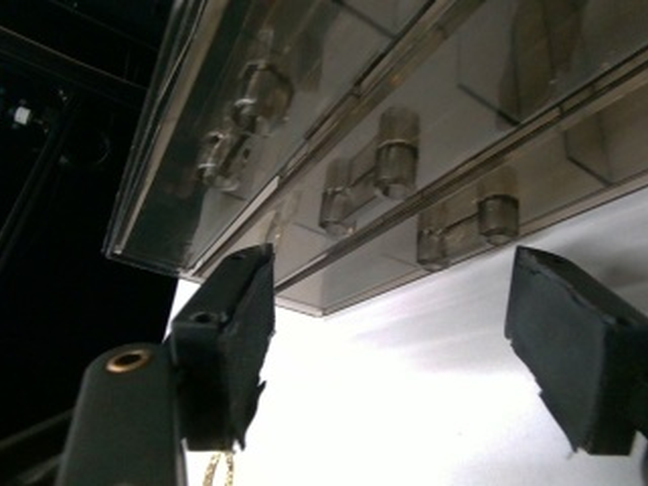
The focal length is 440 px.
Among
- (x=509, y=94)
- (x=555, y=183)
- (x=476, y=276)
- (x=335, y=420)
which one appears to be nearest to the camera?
(x=509, y=94)

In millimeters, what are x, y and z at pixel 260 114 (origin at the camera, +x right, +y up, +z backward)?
(-12, 25, -85)

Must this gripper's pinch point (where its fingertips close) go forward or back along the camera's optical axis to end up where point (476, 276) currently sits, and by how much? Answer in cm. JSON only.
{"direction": "forward", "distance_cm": 2.5}

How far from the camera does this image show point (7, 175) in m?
1.033

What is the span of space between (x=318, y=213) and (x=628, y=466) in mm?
92

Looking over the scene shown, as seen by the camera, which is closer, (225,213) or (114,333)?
(225,213)

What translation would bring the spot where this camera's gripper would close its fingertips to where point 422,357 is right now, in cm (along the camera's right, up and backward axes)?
(1.9, -3.3, -3.7)

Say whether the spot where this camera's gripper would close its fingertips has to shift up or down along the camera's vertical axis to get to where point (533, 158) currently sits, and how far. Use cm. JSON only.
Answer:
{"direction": "up", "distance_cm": 2.5}

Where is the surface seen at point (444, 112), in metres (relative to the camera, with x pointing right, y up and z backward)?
(0.024, 0.026, -0.086)

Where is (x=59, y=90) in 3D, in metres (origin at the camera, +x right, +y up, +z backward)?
(-0.656, 0.381, -1.125)

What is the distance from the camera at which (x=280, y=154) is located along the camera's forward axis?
0.351ft

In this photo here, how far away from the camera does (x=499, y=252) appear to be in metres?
0.131

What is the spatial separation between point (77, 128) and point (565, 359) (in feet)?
4.162

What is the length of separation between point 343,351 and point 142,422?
0.471 feet

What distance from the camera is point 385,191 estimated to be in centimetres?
10.1

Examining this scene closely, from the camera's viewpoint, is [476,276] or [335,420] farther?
[335,420]

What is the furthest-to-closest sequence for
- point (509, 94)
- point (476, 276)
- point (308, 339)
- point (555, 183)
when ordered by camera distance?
point (308, 339) → point (476, 276) → point (555, 183) → point (509, 94)

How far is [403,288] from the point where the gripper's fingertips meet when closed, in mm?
61

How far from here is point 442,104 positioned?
0.084 metres

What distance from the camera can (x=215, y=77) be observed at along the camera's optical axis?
0.088 m

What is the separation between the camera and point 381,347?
0.561 ft

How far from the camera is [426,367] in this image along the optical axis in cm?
14.5

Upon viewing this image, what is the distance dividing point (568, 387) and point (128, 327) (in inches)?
44.61

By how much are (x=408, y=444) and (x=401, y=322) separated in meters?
0.042

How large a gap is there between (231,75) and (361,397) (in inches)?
5.21

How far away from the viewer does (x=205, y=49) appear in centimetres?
8.2

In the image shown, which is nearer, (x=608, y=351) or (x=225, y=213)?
(x=608, y=351)
